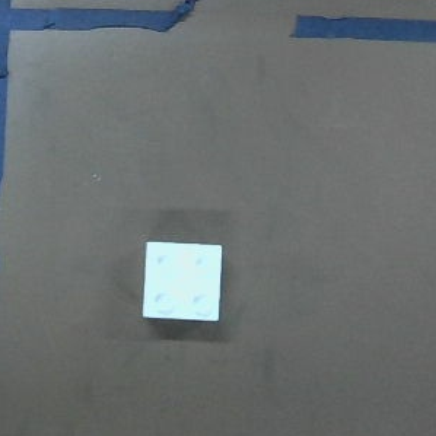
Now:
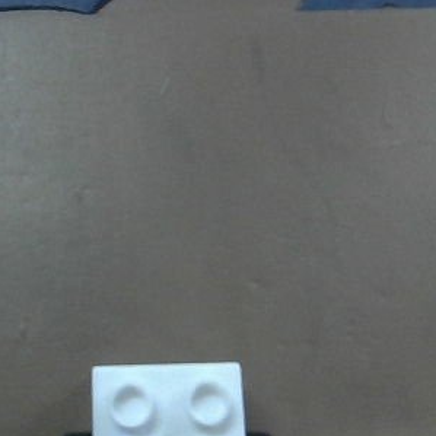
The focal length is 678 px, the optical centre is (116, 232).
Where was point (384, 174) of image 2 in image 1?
[326, 145]
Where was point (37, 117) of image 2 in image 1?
[127, 96]
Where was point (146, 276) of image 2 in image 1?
[182, 194]
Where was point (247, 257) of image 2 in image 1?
[239, 188]
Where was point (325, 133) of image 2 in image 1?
[295, 118]
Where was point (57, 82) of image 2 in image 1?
[141, 75]
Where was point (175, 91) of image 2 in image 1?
[209, 85]
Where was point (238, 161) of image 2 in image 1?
[241, 131]
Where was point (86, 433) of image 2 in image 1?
[142, 274]
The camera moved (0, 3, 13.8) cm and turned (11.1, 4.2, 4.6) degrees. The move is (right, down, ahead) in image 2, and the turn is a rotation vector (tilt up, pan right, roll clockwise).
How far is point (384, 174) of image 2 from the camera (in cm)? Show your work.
Same point in image 1: (326, 145)
Lens distortion: small
Corrected for the turn = (326, 145) rotated by (-11.1, -4.2, -4.6) degrees = (269, 263)
Shift in x = 269 − 384 = -115 px
Pixels from centre = 269 − 116 = 153 px
Depth = (focal length × move right − pixels from centre × move ahead) ÷ shift = (678 × 0 − 153 × 13.8) ÷ (-115) = (0 − 2111.4) ÷ (-115) = -2111.4 ÷ (-115) = 18.4 cm
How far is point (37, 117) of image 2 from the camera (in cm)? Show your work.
Same point in image 1: (127, 96)
Lens distortion: small
Corrected for the turn = (127, 96) rotated by (-11.1, -4.2, -4.6) degrees = (72, 230)
Shift in y = 230 − 117 = 113 px
Pixels from centre = 230 − 232 = -2 px
Depth = (focal length × move down − pixels from centre × move ahead) ÷ shift = (678 × 3 − (-2) × 13.8) ÷ 113 = (2034 − (-27.6)) ÷ 113 = 2061.6 ÷ 113 = 18.2 cm
